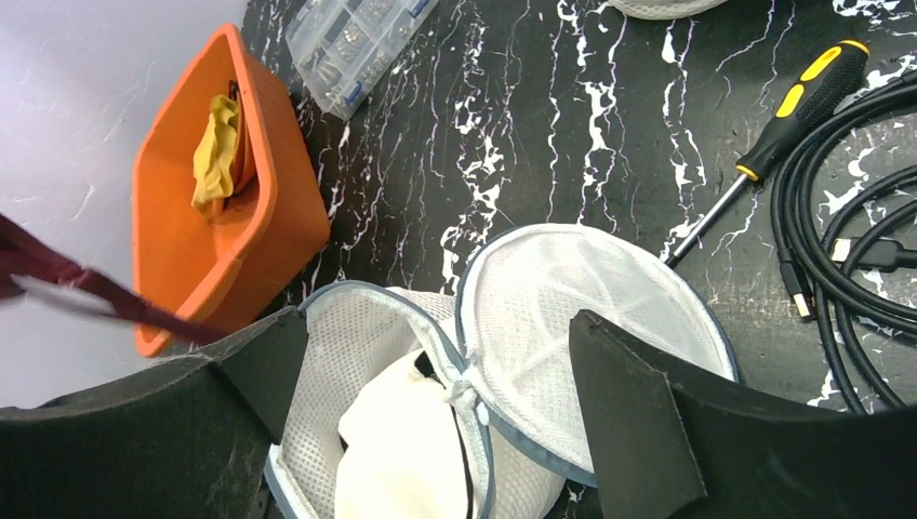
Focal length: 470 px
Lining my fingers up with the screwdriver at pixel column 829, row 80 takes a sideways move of 21.3 centimeters to the right.
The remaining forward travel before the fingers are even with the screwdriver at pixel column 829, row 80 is 15.5 centimeters.
